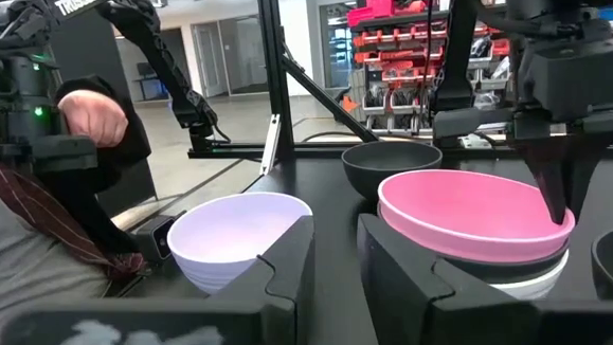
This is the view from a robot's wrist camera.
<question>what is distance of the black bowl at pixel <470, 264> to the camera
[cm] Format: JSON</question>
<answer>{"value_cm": 24.4}</answer>
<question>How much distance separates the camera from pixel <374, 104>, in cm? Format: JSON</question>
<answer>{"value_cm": 253.5}</answer>
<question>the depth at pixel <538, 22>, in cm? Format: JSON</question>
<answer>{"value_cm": 25.4}</answer>
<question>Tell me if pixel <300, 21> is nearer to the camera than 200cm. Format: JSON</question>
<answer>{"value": false}</answer>
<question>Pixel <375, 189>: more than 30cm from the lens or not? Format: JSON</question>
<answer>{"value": true}</answer>
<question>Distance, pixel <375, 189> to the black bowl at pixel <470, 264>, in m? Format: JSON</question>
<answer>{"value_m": 0.261}</answer>
